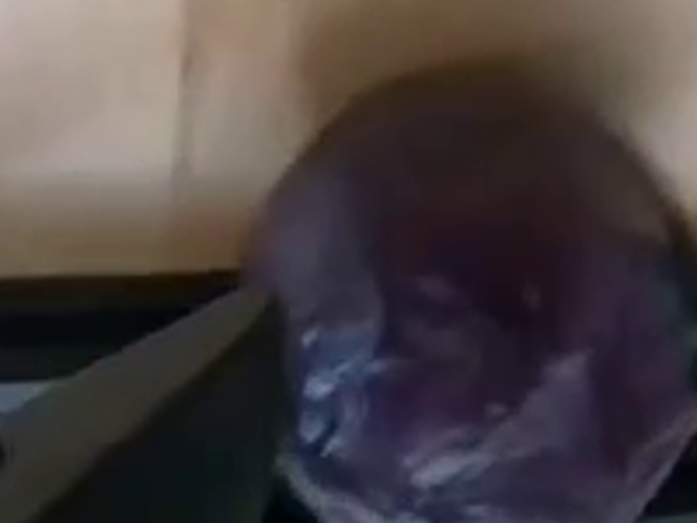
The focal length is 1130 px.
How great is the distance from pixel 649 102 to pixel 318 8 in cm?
6.2

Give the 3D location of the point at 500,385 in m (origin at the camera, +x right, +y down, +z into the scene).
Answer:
(0.020, 0.015, 0.144)

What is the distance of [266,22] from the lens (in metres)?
0.167

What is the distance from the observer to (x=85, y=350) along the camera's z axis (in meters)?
0.189

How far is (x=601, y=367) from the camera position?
146 millimetres

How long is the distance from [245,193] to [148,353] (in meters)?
0.101

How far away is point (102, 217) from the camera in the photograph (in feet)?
0.621

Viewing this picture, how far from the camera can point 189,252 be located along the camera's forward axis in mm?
197

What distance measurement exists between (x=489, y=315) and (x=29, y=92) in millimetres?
76

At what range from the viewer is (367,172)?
150 mm

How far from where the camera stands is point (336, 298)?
0.147 metres

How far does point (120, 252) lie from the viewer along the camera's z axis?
19.5 cm

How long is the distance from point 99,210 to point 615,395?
89 mm

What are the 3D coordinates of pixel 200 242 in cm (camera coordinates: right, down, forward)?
(-2.4, -0.4, 19.6)

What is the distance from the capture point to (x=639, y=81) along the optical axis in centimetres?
18.5

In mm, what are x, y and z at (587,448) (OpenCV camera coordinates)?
(31, 24, 147)
